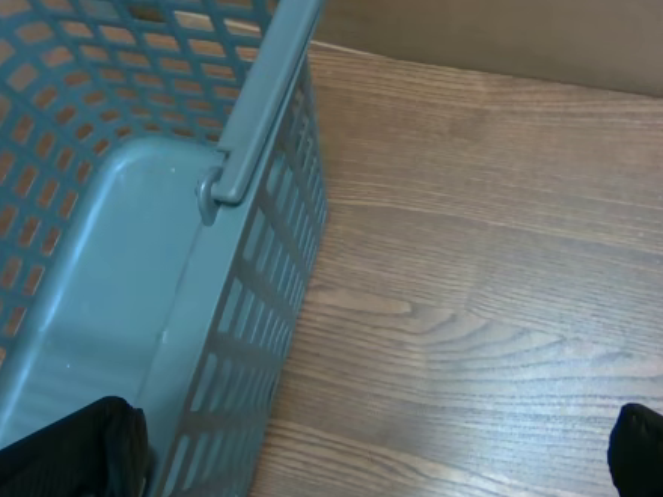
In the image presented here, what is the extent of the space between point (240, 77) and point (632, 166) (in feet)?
1.18

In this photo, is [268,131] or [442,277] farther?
[442,277]

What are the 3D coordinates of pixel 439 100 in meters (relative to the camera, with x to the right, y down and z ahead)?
(0.111, -0.152, 0.496)

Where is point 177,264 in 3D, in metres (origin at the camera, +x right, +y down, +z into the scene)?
(-0.140, 0.015, 0.458)

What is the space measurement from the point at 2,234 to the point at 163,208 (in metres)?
0.13

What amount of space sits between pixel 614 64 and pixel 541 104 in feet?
0.24

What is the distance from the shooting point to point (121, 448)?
3.69 inches

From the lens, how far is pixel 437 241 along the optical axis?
44.7 centimetres

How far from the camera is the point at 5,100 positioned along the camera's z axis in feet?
1.23

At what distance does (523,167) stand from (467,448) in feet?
0.85

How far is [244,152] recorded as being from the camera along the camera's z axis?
0.17 metres

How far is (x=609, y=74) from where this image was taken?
45.8cm

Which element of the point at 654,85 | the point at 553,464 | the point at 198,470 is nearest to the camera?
the point at 198,470

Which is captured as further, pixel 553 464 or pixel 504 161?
pixel 504 161

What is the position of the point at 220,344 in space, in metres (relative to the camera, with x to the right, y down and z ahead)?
(-0.050, 0.043, 0.225)

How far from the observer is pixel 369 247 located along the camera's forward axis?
0.46m

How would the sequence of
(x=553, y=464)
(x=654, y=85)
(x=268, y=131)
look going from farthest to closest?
(x=654, y=85), (x=553, y=464), (x=268, y=131)

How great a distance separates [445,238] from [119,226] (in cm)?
30.7

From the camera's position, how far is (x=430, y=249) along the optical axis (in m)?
0.45

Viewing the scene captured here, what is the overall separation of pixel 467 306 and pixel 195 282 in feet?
1.00

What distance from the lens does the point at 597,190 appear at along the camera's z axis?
1.435 feet

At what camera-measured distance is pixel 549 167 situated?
0.45m

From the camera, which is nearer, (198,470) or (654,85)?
(198,470)
